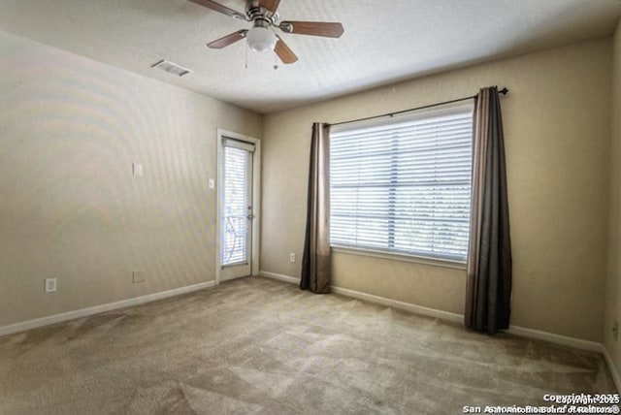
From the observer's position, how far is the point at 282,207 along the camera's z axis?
4691mm

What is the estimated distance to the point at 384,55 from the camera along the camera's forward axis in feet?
9.44

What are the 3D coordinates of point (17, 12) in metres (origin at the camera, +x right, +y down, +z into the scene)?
(-2.25, -1.50, 2.29)

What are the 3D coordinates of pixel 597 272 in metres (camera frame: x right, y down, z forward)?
(2.39, 0.55, 2.48)

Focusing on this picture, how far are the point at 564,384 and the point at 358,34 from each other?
9.93 ft

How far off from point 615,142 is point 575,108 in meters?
0.45

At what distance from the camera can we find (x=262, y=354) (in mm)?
2377

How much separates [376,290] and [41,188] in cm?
367

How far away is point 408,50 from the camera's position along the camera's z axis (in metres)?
2.78

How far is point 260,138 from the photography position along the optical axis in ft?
16.1

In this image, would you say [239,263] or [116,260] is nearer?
[116,260]

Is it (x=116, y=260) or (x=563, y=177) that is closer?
(x=563, y=177)

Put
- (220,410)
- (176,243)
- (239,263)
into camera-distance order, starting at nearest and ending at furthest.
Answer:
(220,410)
(176,243)
(239,263)

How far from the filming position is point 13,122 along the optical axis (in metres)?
2.64

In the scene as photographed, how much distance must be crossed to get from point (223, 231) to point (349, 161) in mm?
2119

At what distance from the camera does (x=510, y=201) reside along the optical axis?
284cm

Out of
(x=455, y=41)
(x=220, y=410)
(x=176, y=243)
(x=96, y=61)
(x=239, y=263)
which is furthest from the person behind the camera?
(x=239, y=263)

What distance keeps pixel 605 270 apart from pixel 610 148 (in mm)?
993

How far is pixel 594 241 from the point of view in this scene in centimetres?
249

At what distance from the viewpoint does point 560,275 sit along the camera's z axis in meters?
2.62

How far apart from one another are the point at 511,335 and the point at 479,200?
129 centimetres

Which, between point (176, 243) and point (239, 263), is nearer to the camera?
point (176, 243)

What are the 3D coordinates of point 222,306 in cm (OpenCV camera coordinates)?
(-101, 114, 342)
